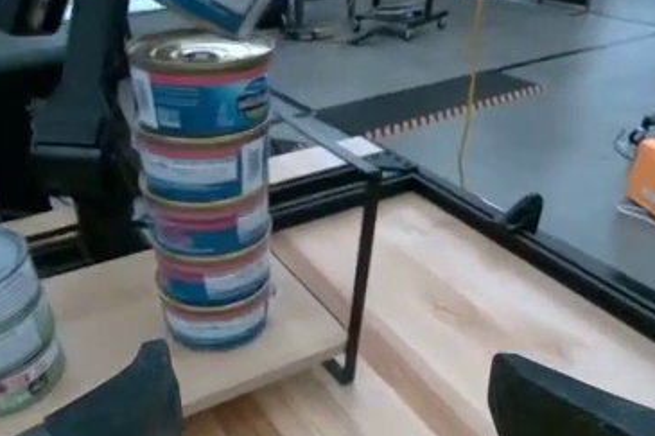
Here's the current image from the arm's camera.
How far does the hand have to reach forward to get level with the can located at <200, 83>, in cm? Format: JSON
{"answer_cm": 24}
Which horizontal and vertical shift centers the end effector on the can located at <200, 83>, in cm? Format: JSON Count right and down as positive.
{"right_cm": -6, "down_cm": -4}
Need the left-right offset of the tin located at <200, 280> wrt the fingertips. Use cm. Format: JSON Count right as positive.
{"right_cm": -7}
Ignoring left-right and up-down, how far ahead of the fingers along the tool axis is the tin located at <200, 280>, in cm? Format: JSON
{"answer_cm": 27}
